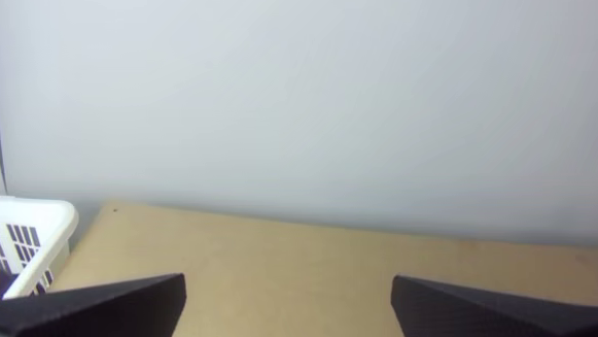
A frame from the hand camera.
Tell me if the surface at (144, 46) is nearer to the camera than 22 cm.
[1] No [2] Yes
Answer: [1] No
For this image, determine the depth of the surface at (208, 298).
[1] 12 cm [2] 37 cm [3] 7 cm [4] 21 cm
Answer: [2] 37 cm
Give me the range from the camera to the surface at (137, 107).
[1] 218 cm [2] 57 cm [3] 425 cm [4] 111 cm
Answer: [2] 57 cm
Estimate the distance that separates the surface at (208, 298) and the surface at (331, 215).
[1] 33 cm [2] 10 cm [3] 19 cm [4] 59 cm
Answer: [1] 33 cm
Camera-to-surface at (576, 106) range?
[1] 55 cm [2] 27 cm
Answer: [1] 55 cm
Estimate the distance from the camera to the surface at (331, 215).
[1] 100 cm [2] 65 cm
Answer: [2] 65 cm
